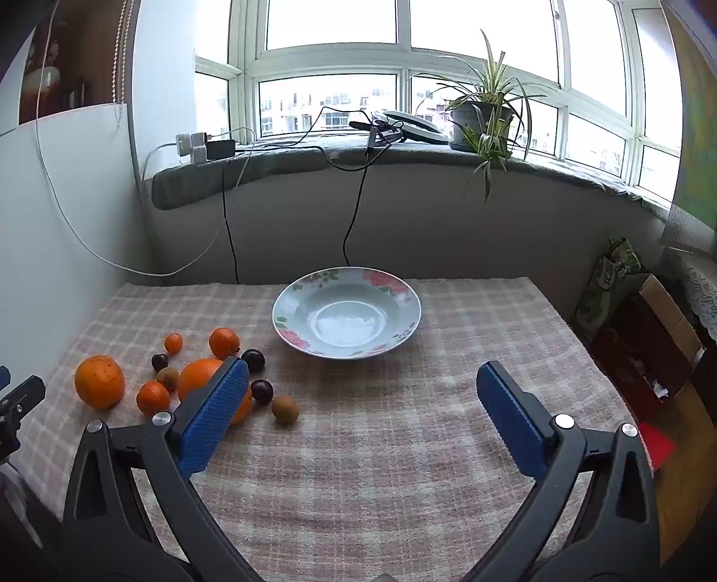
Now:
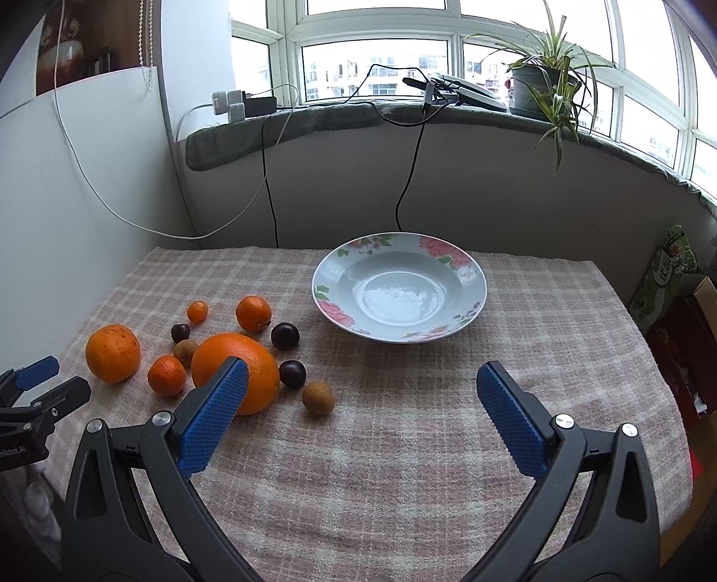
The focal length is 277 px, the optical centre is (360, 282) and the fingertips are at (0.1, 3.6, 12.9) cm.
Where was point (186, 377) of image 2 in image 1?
[170, 400]
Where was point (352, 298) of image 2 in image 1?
[307, 326]
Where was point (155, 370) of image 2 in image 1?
[143, 393]
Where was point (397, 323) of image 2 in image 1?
[346, 344]
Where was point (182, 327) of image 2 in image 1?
[161, 357]
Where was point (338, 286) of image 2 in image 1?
[294, 316]
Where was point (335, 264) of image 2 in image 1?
[291, 297]
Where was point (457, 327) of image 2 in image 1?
[395, 344]
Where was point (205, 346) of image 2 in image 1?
[186, 371]
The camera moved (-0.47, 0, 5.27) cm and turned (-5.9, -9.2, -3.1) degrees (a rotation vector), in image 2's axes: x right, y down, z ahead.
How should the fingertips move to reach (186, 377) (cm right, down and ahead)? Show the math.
Same point in image 1: (170, 400)
Lens distortion: too large to triangulate
Estimated depth ≈ 21.0 cm
Right of the camera ≈ -16.3 cm
Down from the camera ≈ 8.8 cm
From the fingertips = (right, down, depth) - fingertips = (-16.3, 8.8, 21.0) - (0.1, 3.6, 12.9) = (-16.4, 5.2, 8.1) cm
Would the fingertips close on that exact spot? no
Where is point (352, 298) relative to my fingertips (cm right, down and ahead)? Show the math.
Same point in image 1: (307, 326)
Lens distortion: small
Corrected for the turn = (307, 326) rotated by (5.9, 9.2, 3.1) degrees = (351, 295)
Parallax in y = 295 - 298 = -3 px, too small to triangulate
Estimated depth ≈ 29.2 cm
Right of the camera = (x - centre x) * depth / focal length = (352 - 360) * 29.2 / 277 = -0.8 cm
Down from the camera = (y - centre y) * depth / focal length = (298 - 282) * 29.2 / 277 = 1.7 cm
From the fingertips = (right, down, depth) - fingertips = (-0.8, 1.7, 29.2) - (0.1, 3.6, 12.9) = (-0.9, -1.9, 16.3) cm
Would the fingertips close on that exact spot? no
